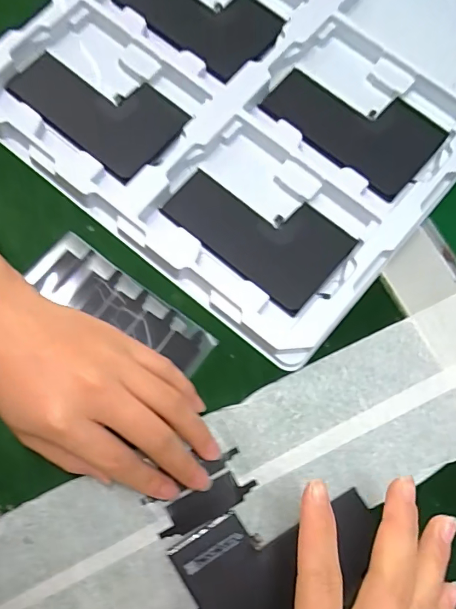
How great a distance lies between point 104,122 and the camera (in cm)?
31.6

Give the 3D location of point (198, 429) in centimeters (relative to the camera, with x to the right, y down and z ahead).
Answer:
(-1.7, 7.0, 22.4)

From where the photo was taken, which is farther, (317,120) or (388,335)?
(317,120)

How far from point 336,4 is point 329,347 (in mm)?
234

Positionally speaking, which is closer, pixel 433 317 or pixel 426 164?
pixel 433 317

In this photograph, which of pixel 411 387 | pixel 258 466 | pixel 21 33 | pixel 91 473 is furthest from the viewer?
pixel 21 33

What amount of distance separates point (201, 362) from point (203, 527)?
3.75 inches

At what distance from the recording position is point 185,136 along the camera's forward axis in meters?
0.303

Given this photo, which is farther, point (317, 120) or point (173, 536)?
point (317, 120)

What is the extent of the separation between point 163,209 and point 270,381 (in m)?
0.127

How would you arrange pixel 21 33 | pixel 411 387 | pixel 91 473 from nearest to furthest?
1. pixel 91 473
2. pixel 411 387
3. pixel 21 33

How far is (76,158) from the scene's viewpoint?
0.290m

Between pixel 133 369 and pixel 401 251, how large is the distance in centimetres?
19.1

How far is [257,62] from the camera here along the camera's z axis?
33.0 cm

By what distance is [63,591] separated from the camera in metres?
0.191

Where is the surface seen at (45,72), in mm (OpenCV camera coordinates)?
(-129, -151, 325)

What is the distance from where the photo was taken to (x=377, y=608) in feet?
0.537

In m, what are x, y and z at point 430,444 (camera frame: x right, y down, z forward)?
(0.116, 0.086, 0.258)

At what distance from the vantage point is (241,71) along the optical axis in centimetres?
32.8

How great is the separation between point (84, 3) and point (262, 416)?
29.9 centimetres

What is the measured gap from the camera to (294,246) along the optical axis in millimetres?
294

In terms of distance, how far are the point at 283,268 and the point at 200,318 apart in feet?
0.198

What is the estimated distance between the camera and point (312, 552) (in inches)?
6.61
